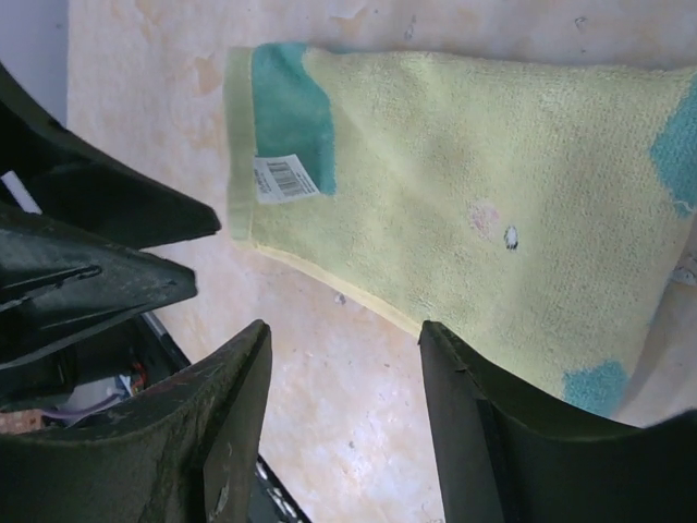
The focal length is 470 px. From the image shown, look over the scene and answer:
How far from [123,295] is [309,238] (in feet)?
0.359

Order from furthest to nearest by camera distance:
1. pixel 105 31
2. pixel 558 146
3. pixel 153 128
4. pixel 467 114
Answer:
1. pixel 105 31
2. pixel 153 128
3. pixel 467 114
4. pixel 558 146

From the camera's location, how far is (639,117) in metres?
0.136

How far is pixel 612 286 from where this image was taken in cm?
14.8

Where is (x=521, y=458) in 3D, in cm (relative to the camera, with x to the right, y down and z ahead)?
(2.3, 2.6, 6.2)

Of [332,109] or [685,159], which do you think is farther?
[332,109]

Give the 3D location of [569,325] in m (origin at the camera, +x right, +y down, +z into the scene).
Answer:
(0.076, 0.022, 0.160)

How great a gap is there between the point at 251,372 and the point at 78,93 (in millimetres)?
574

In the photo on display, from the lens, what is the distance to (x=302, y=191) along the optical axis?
0.265 meters

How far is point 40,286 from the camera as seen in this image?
0.175 m

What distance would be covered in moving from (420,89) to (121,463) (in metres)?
0.181

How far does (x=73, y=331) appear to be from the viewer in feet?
0.616

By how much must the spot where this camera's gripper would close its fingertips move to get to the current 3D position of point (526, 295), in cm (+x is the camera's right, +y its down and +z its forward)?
(6.6, -0.9, 2.4)

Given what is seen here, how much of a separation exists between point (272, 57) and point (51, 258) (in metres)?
0.152

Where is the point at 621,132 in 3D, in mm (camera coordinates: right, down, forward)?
(83, -39, 140)

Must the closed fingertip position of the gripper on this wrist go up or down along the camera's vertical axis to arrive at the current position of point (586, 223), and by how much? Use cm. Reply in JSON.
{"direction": "up", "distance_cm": 3.4}

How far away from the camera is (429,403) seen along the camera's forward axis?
133mm

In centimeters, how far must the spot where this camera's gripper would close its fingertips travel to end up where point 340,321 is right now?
13.0

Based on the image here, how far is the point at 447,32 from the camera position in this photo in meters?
0.204

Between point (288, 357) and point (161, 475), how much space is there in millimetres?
261

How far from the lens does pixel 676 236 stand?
0.135 m

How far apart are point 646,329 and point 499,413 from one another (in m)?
0.099

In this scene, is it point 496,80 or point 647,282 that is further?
point 496,80

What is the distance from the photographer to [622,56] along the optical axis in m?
0.157

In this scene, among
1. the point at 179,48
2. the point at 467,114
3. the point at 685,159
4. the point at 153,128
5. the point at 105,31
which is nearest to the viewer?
the point at 685,159

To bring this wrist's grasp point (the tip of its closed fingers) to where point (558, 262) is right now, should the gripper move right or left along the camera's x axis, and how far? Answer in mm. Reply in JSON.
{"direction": "right", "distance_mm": 73}
